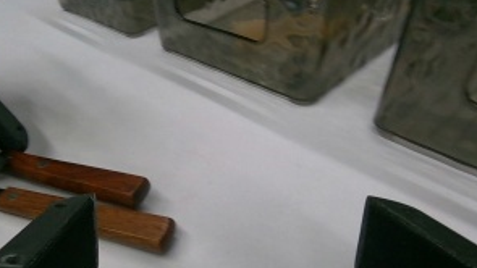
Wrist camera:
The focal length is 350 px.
Prompt: In the actual world, the knife at [138, 230] is how far from the handle at [117, 188] in centimetres? Roughly is fine. Number only.
Response: 3

Prompt: Report the depth value at the knife at [138, 230]. Report lengths in centimetres. Roughly is fine. Number only.
Response: 15

